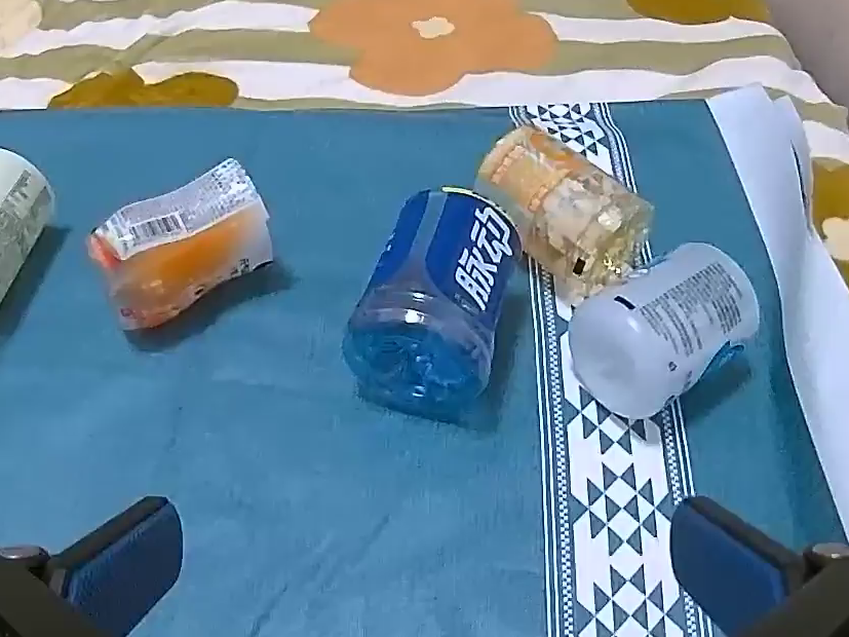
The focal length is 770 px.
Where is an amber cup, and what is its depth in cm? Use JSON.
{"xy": [567, 201], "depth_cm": 36.6}
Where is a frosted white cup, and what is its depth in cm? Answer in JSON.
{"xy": [664, 326], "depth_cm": 31.6}
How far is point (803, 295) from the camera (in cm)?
34.6
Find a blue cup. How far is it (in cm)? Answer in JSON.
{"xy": [435, 302], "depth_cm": 31.6}
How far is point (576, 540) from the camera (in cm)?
31.7
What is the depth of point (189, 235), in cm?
35.0
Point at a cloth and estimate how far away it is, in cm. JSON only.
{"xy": [253, 431], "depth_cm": 34.7}
